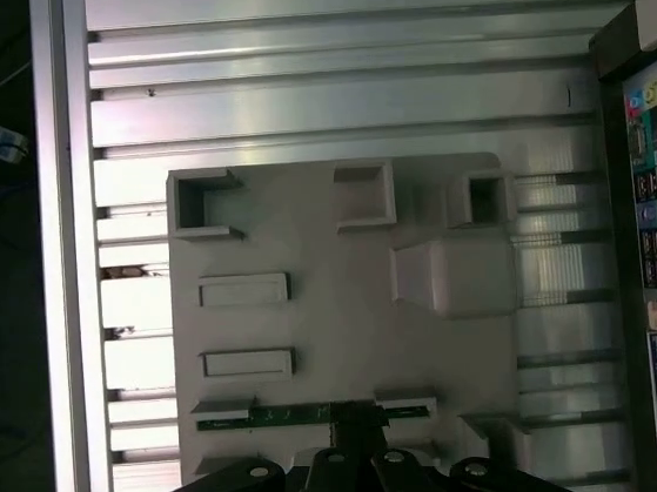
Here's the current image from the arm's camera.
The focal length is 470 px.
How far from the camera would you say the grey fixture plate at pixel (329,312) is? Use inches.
11.7 in
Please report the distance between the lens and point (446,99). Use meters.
0.310 m
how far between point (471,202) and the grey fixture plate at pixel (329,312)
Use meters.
0.113 m
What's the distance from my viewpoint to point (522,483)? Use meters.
0.107 m
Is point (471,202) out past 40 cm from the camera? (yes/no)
no
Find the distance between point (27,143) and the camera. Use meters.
1.130 m
